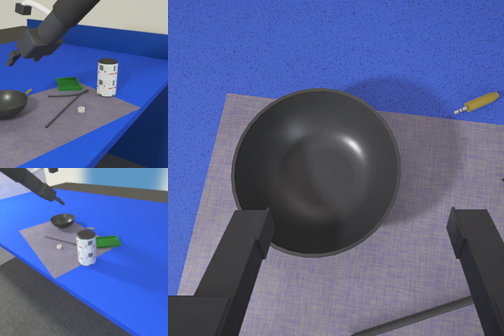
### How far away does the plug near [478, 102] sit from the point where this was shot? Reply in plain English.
26.9 centimeters or so.

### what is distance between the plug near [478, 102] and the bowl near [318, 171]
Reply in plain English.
Estimated: 17.1 centimeters.

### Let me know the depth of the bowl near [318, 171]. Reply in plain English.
Approximately 28.6 centimeters.

